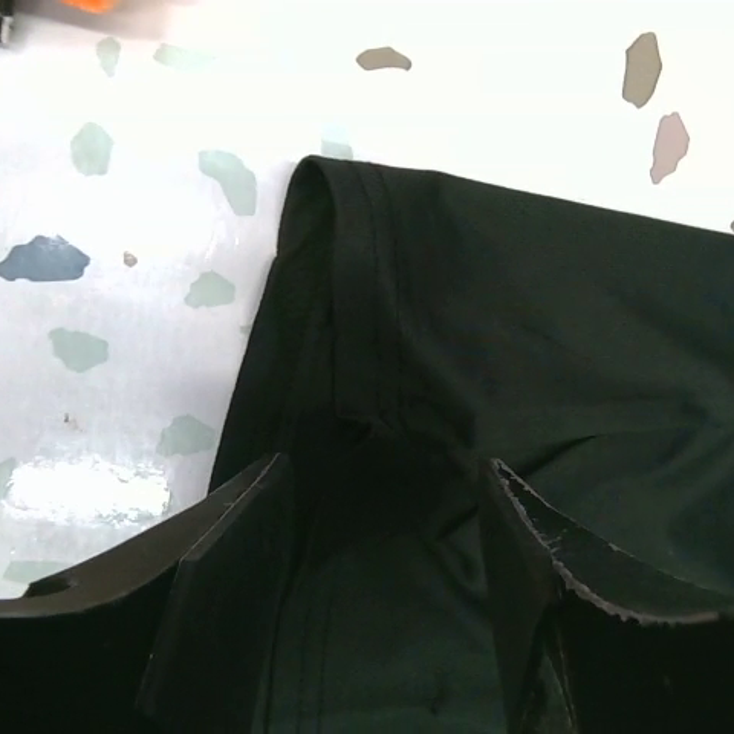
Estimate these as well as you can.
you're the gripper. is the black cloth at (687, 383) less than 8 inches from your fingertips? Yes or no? yes
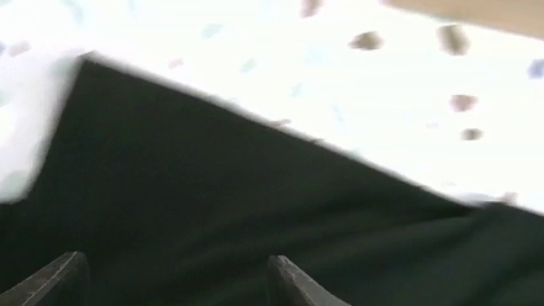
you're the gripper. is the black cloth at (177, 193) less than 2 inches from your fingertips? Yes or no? no
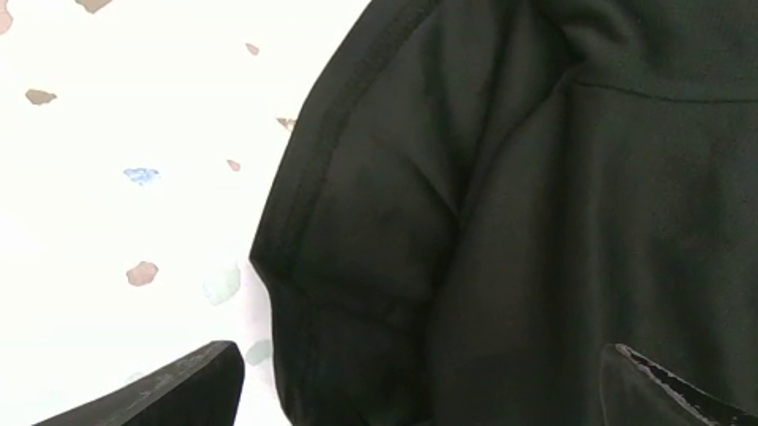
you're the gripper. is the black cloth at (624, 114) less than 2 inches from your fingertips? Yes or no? no
